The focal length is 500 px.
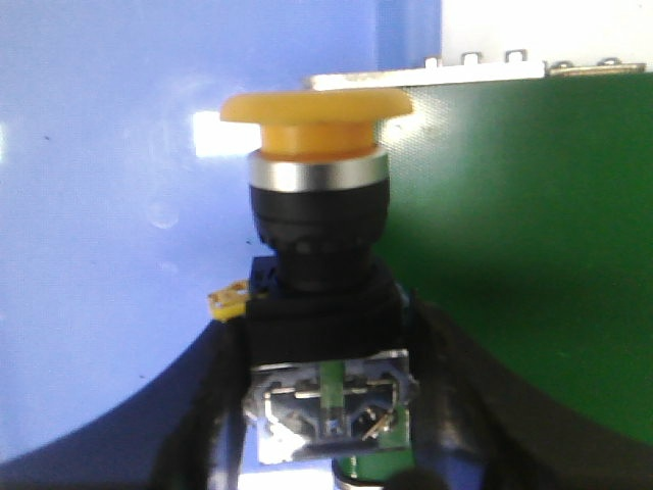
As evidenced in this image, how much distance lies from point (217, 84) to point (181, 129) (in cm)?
2.5

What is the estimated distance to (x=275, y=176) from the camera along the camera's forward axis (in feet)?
0.337

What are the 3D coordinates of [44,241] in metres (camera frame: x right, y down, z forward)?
(-0.126, 0.008, 0.224)

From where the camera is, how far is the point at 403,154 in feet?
0.575

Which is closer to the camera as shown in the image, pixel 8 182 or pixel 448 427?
pixel 448 427

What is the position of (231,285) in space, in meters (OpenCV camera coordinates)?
(-0.024, 0.016, 0.124)

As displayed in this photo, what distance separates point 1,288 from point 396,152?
188mm

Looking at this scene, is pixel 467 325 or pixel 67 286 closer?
pixel 467 325

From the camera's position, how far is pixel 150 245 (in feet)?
0.727

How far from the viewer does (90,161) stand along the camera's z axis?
0.216 metres

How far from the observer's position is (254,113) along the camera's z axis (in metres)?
0.099

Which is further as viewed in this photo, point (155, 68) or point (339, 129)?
point (155, 68)

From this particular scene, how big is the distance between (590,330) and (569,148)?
0.216 ft

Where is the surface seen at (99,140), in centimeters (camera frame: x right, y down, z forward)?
(-9.7, -3.5, 21.4)

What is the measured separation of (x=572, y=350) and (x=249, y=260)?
0.434 ft

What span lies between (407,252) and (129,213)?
0.402ft

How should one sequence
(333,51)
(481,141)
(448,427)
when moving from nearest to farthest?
1. (448,427)
2. (481,141)
3. (333,51)

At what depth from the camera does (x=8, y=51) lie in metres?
0.210

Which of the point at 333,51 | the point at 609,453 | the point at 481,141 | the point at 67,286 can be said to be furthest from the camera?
the point at 67,286

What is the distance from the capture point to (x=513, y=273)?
182mm

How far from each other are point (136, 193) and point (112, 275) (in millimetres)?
39

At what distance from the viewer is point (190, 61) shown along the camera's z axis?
0.678 feet

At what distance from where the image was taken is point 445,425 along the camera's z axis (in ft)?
0.312
